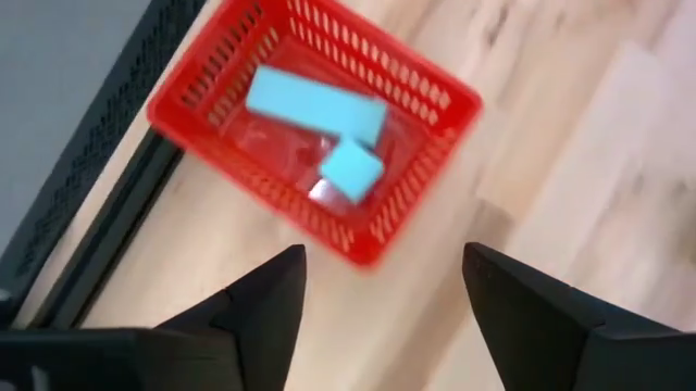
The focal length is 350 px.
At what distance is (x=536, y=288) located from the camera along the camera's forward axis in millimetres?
73

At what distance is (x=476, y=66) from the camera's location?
9.57 inches

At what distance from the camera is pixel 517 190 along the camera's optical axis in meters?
0.24

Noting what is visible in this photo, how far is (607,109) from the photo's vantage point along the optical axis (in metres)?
0.24

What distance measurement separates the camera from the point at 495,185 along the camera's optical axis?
23.8 cm

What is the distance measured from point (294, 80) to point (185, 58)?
6.5 cm

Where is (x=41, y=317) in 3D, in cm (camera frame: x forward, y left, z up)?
(23.7, 21.0, -8.1)

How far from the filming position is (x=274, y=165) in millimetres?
238

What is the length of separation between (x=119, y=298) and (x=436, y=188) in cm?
23.2

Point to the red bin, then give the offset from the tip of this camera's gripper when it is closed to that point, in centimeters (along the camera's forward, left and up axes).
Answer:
[446,141], offset (9.1, -4.4, 5.2)

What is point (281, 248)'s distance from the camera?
240 millimetres

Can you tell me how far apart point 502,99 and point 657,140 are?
0.350 feet

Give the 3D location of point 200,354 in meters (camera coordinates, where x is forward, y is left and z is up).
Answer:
(0.048, 0.021, -0.021)

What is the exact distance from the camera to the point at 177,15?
0.25 metres

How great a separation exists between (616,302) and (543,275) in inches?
8.05

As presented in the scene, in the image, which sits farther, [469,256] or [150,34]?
[150,34]

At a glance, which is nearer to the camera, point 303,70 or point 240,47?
point 240,47
